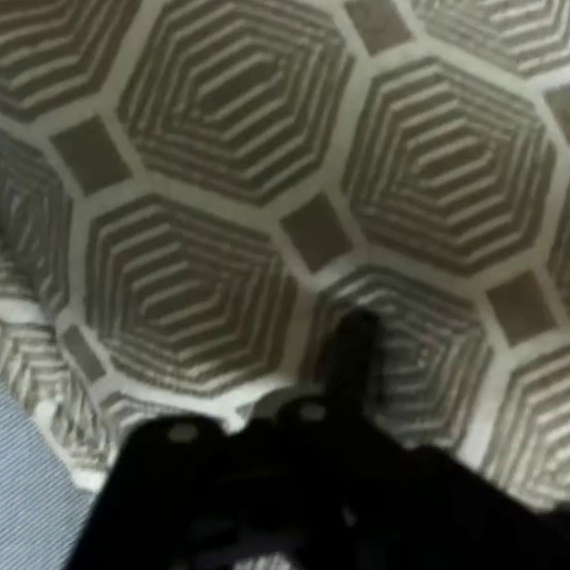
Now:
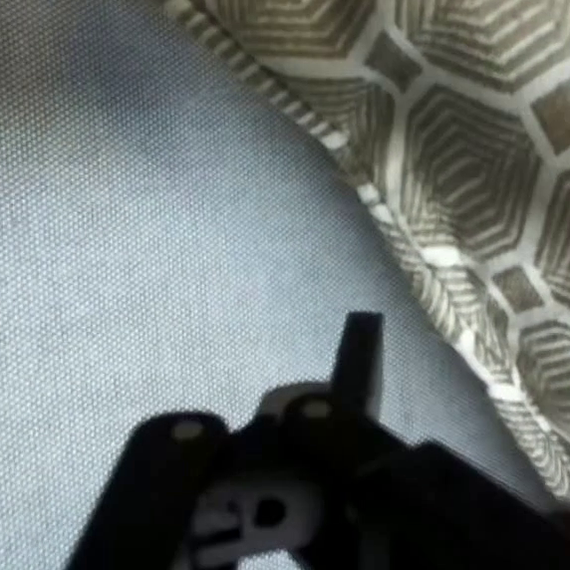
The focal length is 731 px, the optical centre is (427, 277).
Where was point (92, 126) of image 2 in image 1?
out of view
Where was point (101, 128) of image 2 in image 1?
out of view
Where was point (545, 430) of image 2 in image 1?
hidden
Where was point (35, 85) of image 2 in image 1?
out of view
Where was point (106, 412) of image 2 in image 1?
out of view
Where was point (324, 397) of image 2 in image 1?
on the gripper
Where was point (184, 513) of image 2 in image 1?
on the gripper
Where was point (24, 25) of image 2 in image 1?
out of view
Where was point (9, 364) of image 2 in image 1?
out of view
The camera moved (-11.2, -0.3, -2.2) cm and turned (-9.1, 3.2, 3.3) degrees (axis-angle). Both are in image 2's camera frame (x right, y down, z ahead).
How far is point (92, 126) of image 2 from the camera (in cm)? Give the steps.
Same point in image 1: out of view, so can't triangulate
Depth ≈ 21.3 cm
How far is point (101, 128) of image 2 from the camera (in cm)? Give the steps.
Same point in image 1: out of view, so can't triangulate
Depth ≈ 21.4 cm
